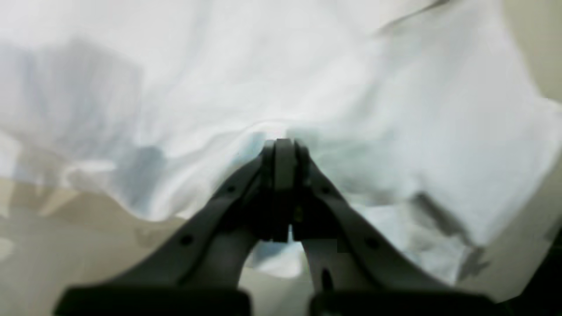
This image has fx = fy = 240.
<question>does the spot at pixel 388,254 sit closer to the lens than the spot at 264,79 does</question>
<answer>Yes.</answer>
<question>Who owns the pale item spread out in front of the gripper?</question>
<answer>I can't tell from the photo who owns it.</answer>
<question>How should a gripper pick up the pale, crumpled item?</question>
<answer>Pinch a raised fold or a loose edge gently and lift it slowly so it doesn't snag.</answer>
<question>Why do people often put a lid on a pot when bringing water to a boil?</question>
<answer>The lid traps heat, so the water boils sooner and less energy is wasted.</answer>
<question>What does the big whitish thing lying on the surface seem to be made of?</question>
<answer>It seems to be made of soft, thin fabric.</answer>
<question>Give the depth of the spot at pixel 407,279 relative to the camera. Answer in a sentence.</question>
<answer>Seen from the camera, the spot at pixel 407,279 lies at a depth of 0.054 m.</answer>
